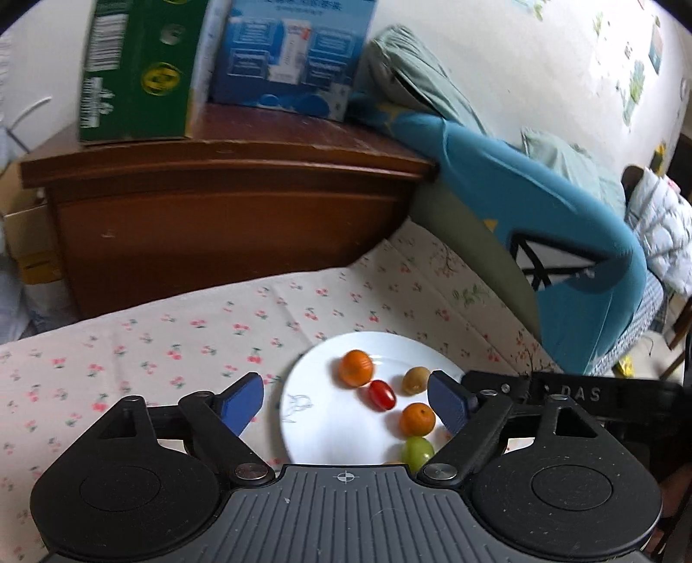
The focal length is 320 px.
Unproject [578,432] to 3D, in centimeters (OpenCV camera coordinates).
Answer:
(6.6, 3.8, 6.9)

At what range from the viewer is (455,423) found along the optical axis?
0.351ft

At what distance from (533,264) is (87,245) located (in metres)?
0.477

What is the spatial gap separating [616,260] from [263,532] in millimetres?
324

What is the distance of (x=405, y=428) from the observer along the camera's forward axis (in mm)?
259

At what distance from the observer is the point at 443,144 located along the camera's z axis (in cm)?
37.4

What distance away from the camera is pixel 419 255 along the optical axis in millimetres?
409

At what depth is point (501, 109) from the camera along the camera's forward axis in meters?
0.821

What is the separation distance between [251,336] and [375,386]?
5.16 inches

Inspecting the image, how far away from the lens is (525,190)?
11.55 inches

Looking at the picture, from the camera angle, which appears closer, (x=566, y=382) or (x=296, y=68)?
(x=566, y=382)

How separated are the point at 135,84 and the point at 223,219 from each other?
179 mm

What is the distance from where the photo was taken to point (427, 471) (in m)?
0.060

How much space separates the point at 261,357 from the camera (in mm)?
298

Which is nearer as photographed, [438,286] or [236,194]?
[236,194]

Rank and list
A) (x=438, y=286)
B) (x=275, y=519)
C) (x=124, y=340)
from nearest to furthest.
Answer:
(x=275, y=519) → (x=124, y=340) → (x=438, y=286)

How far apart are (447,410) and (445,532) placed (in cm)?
7.5

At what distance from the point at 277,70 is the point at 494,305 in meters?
0.484

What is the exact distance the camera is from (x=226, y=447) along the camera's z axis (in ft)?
0.226

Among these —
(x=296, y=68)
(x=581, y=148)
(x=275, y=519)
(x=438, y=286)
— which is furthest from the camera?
(x=581, y=148)

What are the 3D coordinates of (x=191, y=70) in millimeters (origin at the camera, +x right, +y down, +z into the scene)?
(-134, -196, 202)

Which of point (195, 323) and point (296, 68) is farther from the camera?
point (296, 68)

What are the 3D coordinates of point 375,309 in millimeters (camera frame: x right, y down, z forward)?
(35, 13, 399)
